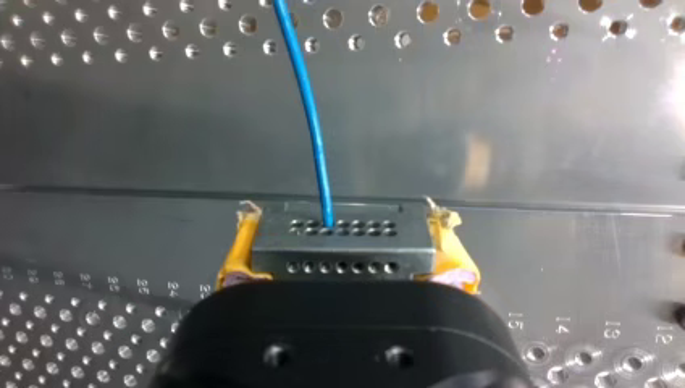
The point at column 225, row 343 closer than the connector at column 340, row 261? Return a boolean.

True

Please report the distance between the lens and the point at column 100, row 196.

Approximately 28.8 cm

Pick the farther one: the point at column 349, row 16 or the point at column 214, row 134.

The point at column 214, row 134

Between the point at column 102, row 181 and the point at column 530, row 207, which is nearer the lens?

The point at column 530, row 207

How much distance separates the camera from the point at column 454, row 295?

Approximately 8.6 cm

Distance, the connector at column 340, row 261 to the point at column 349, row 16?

Approximately 15.4 cm

